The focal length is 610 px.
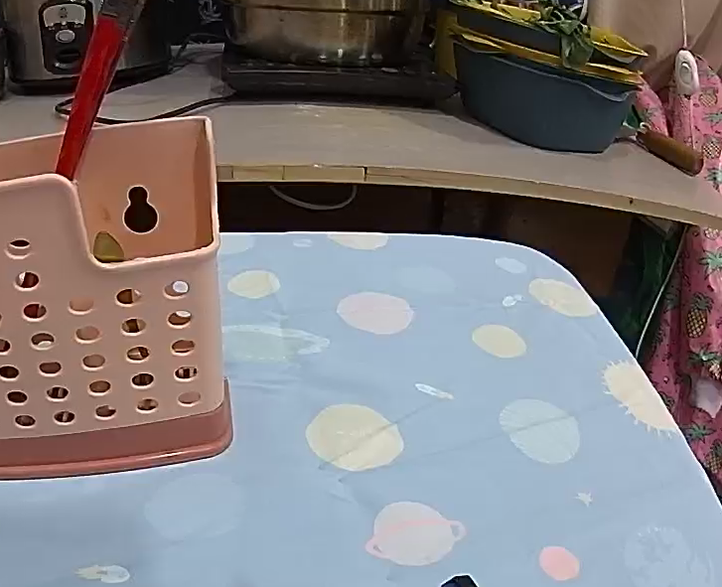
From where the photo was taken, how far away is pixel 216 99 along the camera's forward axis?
0.684 metres

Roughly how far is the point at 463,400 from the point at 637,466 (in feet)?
0.344

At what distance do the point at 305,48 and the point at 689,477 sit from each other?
0.600 metres

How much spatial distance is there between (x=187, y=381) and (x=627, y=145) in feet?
2.431

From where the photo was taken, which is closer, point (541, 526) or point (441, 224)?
point (541, 526)

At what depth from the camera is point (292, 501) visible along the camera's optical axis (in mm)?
258

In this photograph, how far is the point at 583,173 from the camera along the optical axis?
0.633 metres

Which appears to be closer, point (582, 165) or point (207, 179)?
point (207, 179)

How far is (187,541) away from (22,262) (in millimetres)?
132

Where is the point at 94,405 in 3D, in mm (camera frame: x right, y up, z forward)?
(-114, -47, 245)

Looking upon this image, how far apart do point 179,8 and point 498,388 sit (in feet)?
3.008

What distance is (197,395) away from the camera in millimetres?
264

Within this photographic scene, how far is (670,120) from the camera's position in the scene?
2.972 ft

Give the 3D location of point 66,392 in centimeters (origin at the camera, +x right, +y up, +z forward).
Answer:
(-12.6, -4.0, 24.1)

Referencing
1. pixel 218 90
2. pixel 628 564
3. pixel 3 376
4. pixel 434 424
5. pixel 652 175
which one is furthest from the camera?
pixel 218 90

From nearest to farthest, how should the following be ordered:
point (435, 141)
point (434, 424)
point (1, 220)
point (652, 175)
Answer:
point (1, 220) → point (434, 424) → point (435, 141) → point (652, 175)

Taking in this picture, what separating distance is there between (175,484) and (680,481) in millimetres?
268

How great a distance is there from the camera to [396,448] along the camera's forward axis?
0.962 ft

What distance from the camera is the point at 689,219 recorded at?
616 millimetres

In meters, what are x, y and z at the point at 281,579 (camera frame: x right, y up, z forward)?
(-0.028, -0.112, 0.223)

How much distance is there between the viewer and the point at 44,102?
71.9 cm

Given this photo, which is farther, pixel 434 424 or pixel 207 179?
pixel 434 424

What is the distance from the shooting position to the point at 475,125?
0.717 m
